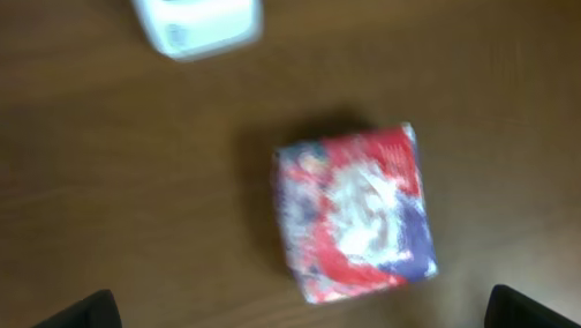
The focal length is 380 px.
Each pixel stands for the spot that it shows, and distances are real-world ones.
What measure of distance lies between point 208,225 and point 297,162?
0.10 meters

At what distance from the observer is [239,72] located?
35.4cm

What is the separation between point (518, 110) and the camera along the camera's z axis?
0.39m

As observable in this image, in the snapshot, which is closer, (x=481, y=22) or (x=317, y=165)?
(x=317, y=165)

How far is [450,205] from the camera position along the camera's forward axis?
374mm

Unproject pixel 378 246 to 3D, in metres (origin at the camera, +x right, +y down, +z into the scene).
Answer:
(0.073, 0.068, 0.304)

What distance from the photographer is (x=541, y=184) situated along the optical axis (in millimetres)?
390

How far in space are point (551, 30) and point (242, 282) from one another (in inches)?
16.72

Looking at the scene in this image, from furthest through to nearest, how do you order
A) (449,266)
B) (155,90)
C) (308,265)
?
(449,266)
(155,90)
(308,265)

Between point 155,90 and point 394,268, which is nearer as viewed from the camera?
point 394,268

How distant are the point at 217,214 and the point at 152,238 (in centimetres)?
6.0

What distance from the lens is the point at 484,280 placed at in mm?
374

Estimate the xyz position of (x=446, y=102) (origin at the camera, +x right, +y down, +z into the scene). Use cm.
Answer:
(16.1, -6.3, 38.1)

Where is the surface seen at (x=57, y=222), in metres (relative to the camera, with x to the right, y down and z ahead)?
(-0.199, 0.050, 0.324)

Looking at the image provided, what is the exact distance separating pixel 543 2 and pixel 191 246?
17.77 inches

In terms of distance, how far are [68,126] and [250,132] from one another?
156mm

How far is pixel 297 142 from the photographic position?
14.05 inches

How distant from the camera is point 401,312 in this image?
36.0 cm

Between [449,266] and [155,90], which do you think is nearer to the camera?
[155,90]

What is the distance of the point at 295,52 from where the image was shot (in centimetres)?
36.3

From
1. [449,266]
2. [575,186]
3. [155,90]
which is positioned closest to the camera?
[155,90]

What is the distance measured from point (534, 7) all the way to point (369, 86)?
21.5cm

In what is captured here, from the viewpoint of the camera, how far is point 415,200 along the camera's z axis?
305 mm
